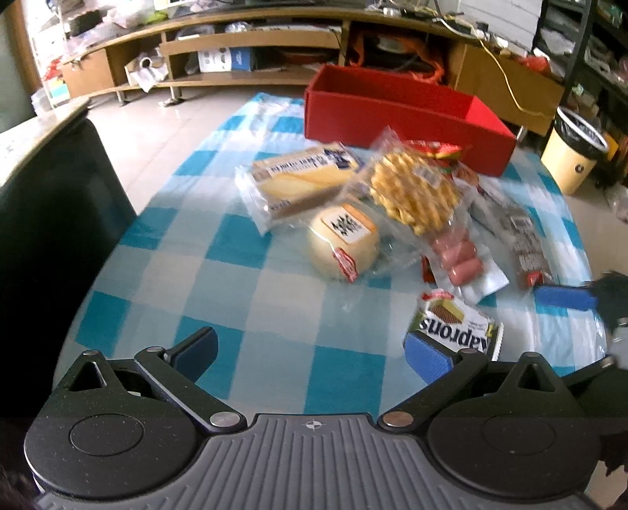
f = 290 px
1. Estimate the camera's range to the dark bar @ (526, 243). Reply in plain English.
The depth is 24.8 centimetres.
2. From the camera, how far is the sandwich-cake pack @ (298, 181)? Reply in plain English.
Estimated at 27.6 centimetres.
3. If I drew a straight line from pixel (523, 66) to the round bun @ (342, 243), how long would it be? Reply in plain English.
The distance is about 105.1 centimetres.
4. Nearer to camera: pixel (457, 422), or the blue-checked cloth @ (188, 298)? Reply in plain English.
Pixel (457, 422), it seems.
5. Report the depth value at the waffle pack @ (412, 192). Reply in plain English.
Roughly 22.9 centimetres.
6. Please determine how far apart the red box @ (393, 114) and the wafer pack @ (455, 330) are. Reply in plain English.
~25.5 centimetres
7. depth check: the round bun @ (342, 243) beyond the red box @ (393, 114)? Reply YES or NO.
NO.
